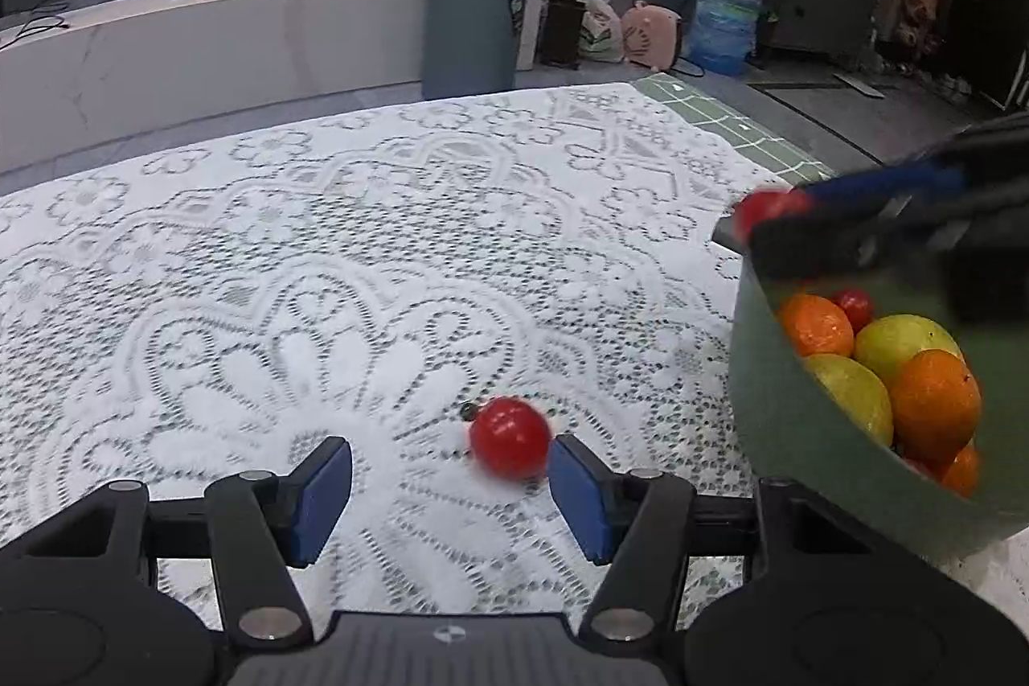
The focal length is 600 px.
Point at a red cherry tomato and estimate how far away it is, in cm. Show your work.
Location: (510, 438)
Opposite edges: (501, 476), (517, 399)
Span in the image = sqrt((517 - 501)^2 + (476 - 399)^2) = 79 px
Real span ≈ 2.9 cm
Distance from the camera = focal length * real span / span in the image = 600 * 2.9 / 79 = 22.0 cm
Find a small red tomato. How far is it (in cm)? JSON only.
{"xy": [854, 301], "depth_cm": 26.8}
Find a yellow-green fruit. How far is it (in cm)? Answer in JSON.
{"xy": [858, 392], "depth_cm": 18.9}
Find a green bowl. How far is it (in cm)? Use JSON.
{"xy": [791, 428], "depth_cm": 17.8}
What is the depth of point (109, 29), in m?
1.098
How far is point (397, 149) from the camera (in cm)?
42.3
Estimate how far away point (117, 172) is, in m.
0.377
